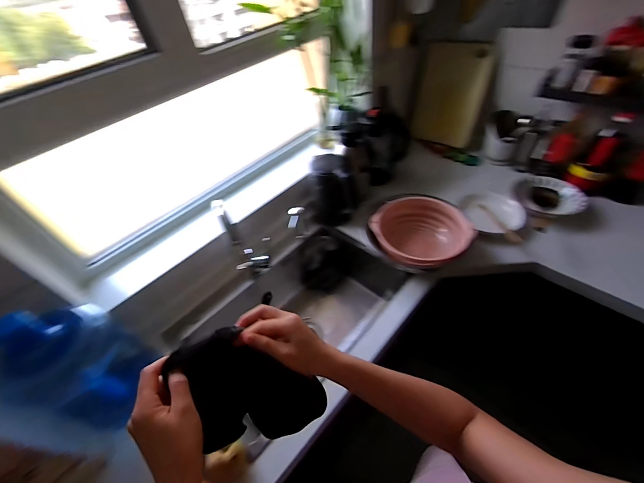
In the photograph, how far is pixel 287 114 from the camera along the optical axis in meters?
1.106

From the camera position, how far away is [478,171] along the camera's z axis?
1.185 metres

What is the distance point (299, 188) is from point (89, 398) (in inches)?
30.30

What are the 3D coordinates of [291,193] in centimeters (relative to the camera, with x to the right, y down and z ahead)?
(-10.7, -16.8, 102.6)

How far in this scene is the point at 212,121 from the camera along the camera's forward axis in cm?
102.7

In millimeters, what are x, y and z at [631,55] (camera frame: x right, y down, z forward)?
(948, -571, 893)

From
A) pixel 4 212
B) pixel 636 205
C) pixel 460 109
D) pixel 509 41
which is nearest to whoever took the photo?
pixel 4 212

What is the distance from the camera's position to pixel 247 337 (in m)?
0.385

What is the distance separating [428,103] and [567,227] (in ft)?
2.676

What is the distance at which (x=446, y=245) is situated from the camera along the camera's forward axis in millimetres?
904

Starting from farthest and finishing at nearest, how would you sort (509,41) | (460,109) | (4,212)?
(460,109), (509,41), (4,212)

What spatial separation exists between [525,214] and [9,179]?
1.380 metres

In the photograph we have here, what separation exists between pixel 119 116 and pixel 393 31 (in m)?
0.996

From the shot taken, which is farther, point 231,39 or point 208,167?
point 208,167

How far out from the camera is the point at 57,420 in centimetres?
53.3

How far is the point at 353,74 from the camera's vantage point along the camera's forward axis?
111.1cm

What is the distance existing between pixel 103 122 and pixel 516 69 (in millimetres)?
1389

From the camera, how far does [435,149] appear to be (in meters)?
1.373

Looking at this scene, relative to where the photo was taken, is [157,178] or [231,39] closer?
[231,39]

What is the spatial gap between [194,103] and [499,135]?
114.1cm

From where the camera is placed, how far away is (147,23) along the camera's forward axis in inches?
27.38

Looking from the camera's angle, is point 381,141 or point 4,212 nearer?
point 4,212

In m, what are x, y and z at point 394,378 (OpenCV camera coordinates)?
(0.103, 0.194, 0.411)
